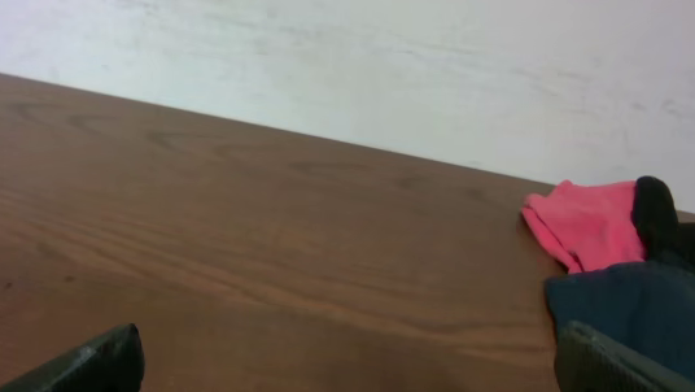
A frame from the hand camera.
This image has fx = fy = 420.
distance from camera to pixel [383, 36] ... 54.3 cm
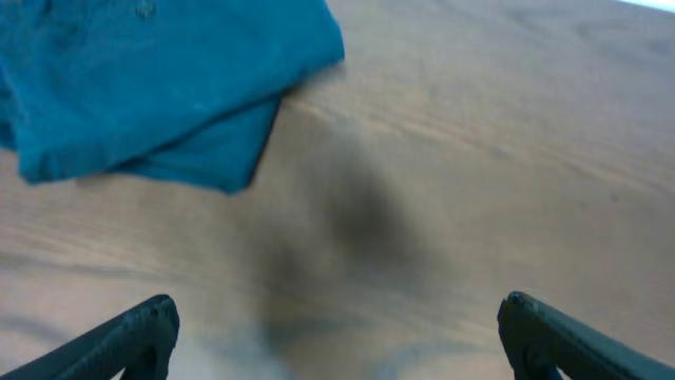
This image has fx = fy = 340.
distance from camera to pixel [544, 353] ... 7.8 cm
